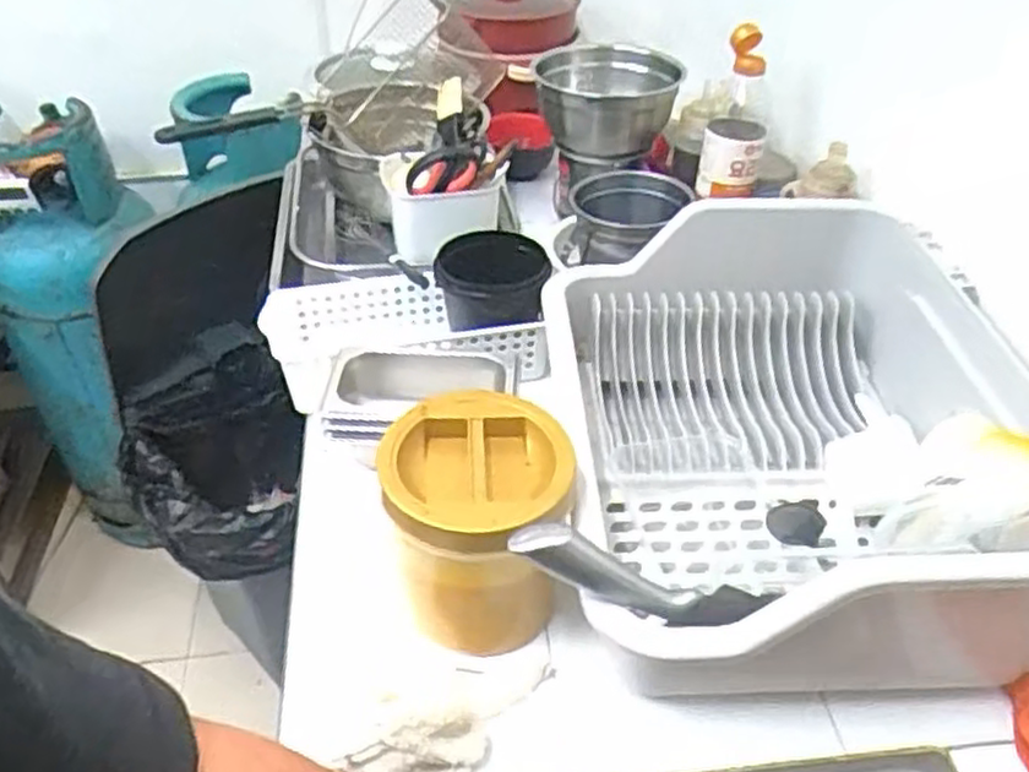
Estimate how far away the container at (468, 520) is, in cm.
66.4
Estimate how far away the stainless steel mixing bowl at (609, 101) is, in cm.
109.3
